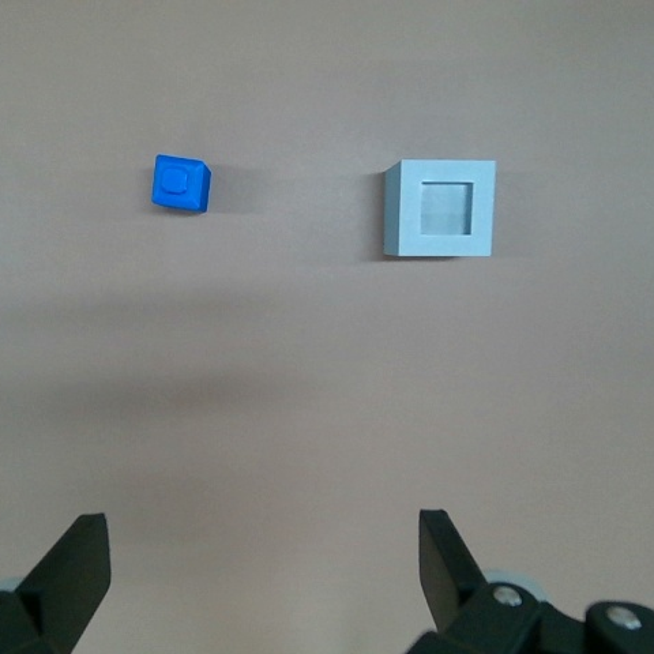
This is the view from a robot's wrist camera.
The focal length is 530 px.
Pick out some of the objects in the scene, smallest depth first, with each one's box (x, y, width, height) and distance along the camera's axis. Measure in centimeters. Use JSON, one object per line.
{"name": "blue cube", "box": [151, 154, 60, 59], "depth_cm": 48.9}
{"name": "blue cube", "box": [384, 159, 112, 99], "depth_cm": 50.1}

